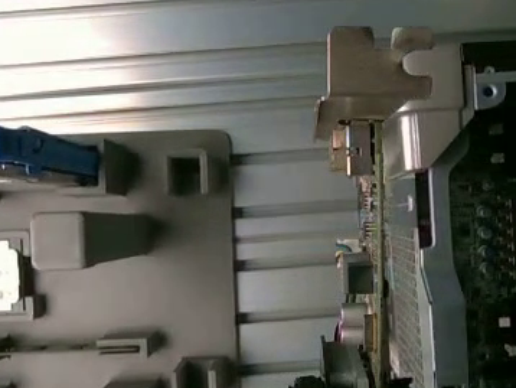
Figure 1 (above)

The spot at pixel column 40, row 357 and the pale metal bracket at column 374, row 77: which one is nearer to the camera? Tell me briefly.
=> Looks like the pale metal bracket at column 374, row 77.
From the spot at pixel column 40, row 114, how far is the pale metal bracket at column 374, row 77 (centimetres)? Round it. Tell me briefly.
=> Approximately 37cm.
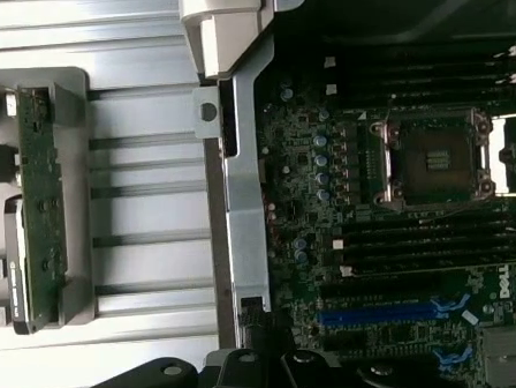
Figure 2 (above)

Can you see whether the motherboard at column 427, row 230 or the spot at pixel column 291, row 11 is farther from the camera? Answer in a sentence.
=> That's the motherboard at column 427, row 230.
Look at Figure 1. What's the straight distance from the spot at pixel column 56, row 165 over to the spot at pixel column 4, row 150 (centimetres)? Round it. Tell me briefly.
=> Close to 6cm.
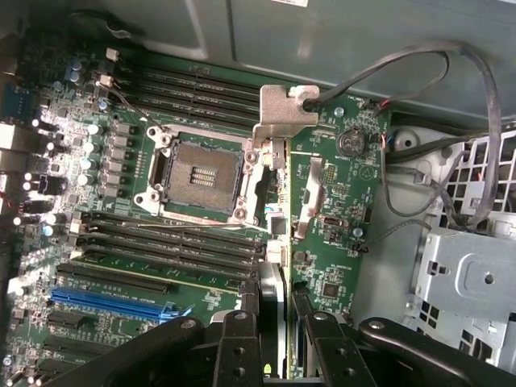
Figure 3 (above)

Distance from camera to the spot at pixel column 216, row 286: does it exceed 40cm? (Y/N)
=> N.
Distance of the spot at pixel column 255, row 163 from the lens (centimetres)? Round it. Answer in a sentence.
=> It's roughly 25cm from the lens.
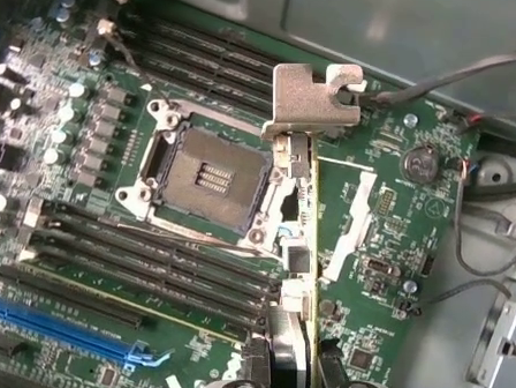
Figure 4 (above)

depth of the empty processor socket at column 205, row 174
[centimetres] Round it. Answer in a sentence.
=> It's roughly 27cm from the lens.
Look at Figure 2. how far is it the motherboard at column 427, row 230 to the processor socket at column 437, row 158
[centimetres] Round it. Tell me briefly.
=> Looks like 6cm.
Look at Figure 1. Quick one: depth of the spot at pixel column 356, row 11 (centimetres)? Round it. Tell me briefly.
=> Somewhere near 43cm.
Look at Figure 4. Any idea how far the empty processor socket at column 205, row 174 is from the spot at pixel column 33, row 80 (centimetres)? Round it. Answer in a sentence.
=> My estimate is 12cm.
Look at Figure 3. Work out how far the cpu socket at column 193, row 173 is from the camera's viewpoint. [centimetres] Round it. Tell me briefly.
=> Close to 26cm.
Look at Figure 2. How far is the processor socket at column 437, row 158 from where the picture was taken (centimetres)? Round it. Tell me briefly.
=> Maybe 36cm.
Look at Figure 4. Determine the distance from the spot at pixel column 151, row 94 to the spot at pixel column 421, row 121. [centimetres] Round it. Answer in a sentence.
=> I get 16cm.
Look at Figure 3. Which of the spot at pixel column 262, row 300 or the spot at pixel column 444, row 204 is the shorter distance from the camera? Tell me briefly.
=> The spot at pixel column 262, row 300.
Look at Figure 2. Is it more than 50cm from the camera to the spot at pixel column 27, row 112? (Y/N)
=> N.
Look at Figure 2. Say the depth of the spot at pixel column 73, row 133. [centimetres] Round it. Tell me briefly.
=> Roughly 36cm from the viewpoint.
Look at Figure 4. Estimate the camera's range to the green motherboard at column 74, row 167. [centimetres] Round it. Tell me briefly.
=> 27cm or so.
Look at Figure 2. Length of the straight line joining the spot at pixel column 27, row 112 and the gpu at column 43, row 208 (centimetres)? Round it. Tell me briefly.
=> roughly 6cm
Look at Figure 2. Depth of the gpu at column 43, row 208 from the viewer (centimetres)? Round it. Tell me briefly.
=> About 30cm from the camera.
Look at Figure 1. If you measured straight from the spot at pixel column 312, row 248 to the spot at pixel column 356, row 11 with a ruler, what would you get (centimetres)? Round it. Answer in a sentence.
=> It's about 18cm.
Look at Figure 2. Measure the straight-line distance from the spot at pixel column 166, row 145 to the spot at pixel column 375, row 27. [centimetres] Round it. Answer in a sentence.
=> It's about 18cm.
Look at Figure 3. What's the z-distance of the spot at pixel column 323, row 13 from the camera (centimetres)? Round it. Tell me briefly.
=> Looks like 16cm.
